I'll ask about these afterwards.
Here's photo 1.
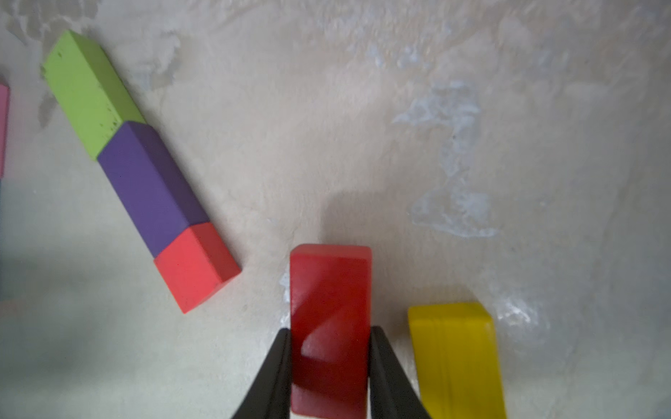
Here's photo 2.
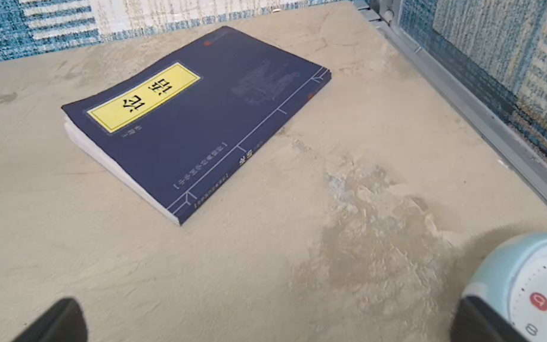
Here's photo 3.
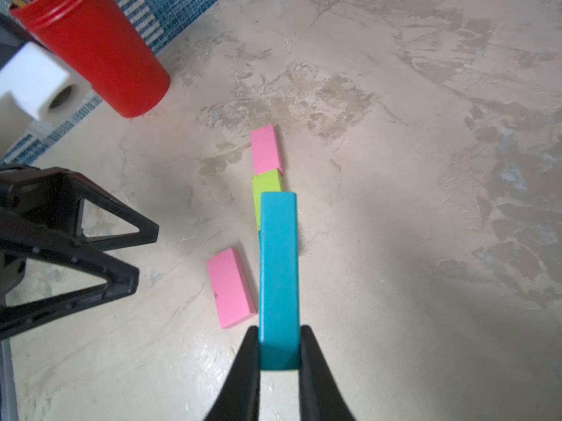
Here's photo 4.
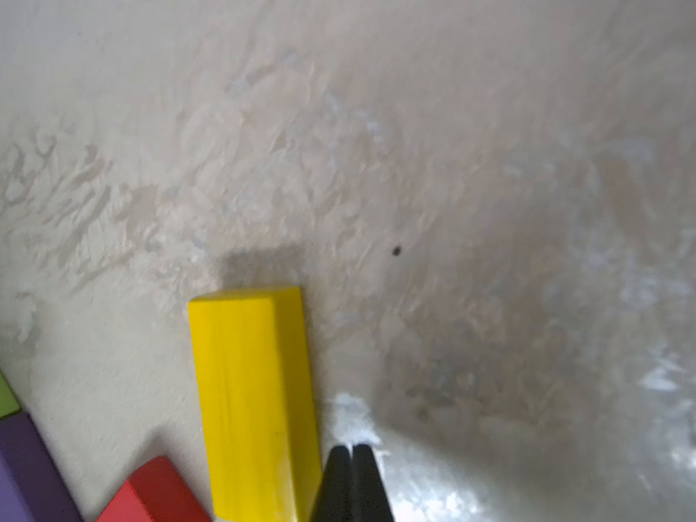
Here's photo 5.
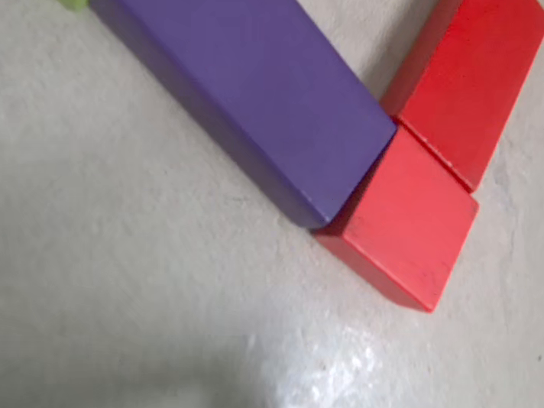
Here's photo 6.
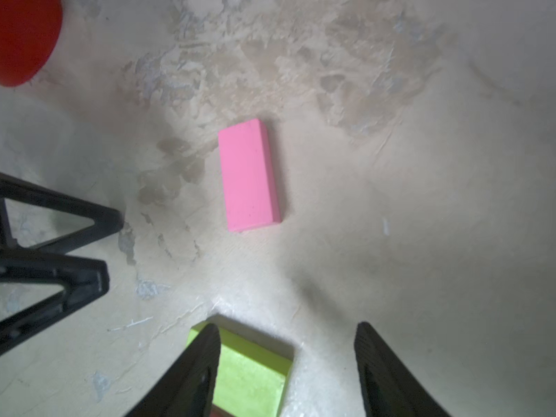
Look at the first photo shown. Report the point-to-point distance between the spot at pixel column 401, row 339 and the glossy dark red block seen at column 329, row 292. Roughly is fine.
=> 5 centimetres
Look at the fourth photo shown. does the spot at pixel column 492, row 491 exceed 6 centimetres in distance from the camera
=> yes
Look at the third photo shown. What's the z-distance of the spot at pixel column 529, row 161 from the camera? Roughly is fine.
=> Estimated at 20 centimetres.
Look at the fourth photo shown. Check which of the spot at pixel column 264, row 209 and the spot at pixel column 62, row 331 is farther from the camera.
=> The spot at pixel column 62, row 331 is the farther one.
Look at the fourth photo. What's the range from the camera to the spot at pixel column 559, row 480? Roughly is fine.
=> I'd say 9 centimetres.
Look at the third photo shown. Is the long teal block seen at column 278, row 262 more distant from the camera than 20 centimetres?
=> no
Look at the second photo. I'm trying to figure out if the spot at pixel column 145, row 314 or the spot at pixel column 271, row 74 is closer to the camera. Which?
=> The spot at pixel column 145, row 314.
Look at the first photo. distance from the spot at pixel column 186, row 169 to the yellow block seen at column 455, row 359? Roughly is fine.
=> They're about 15 centimetres apart.
